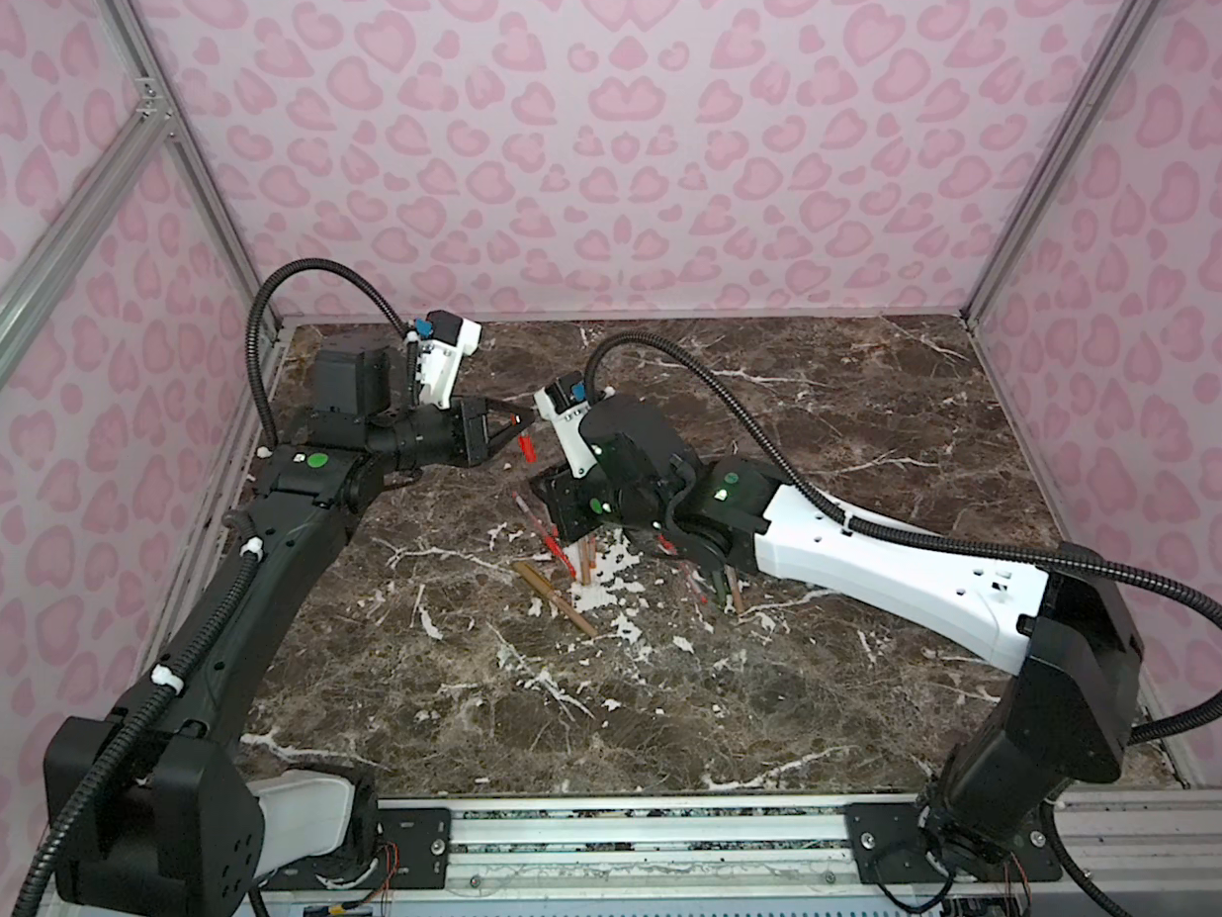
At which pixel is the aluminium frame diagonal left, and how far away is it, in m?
(77, 218), 0.787 m
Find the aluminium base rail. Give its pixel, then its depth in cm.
(1218, 838), 76.6 cm
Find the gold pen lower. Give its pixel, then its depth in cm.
(537, 581), 93.2 cm
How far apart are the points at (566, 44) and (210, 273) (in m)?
0.624
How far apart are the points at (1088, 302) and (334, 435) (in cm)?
99.1
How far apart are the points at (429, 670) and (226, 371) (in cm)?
59.3
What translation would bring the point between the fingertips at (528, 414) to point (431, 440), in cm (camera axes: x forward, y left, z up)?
-9.3, 8.1, -1.9
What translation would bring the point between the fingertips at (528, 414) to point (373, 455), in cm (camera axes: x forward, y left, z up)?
-15.6, 11.6, -2.6
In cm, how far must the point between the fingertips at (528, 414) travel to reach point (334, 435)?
21.3
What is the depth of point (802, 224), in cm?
113.8
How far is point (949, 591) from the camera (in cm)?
46.8
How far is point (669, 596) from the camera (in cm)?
92.2
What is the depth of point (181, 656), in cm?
44.4
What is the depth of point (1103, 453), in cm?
99.1
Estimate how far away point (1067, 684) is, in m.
0.413
